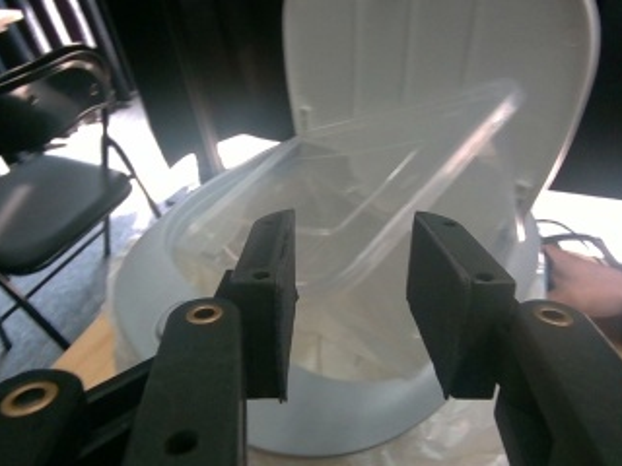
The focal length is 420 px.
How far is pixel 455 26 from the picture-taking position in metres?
0.188

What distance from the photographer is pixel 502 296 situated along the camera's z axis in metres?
0.075

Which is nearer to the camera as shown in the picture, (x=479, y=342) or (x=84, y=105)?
(x=479, y=342)

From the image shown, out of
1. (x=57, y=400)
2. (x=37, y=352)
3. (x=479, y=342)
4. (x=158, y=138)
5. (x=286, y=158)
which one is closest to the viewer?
(x=57, y=400)

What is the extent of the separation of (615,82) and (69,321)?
1.641 meters

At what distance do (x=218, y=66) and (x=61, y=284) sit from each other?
0.903 meters

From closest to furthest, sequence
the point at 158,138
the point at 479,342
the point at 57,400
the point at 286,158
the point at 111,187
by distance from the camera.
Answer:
the point at 57,400, the point at 479,342, the point at 286,158, the point at 111,187, the point at 158,138

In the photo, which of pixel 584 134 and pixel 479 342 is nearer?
pixel 479 342

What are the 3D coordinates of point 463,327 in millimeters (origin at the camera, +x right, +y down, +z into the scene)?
(28, 17, 78)

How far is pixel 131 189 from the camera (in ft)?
3.565

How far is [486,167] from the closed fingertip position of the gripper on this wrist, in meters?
0.127

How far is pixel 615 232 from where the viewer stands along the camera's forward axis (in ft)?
3.627

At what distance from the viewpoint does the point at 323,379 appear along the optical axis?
15.8cm

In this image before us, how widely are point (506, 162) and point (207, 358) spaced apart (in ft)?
0.599

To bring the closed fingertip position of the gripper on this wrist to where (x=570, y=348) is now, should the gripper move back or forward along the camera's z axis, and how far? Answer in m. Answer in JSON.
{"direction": "back", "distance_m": 0.050}

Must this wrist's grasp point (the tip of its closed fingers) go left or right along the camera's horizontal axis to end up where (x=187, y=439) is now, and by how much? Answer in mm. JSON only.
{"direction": "left", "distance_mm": 26}

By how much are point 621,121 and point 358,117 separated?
117.9 cm

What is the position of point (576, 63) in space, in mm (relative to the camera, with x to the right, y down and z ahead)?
(104, -66, 162)

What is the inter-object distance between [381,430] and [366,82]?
0.177 metres

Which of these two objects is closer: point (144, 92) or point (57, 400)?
point (57, 400)

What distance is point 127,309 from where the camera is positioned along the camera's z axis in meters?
0.199

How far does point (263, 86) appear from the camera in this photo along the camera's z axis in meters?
1.508

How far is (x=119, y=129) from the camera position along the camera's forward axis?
7.046 ft

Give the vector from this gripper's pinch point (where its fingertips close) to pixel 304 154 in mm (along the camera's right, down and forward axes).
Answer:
(-15, -62, 178)

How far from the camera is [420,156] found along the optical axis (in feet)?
0.749

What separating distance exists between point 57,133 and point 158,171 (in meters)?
0.956

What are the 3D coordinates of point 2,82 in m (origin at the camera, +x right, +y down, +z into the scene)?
(-0.519, -0.254, 0.710)
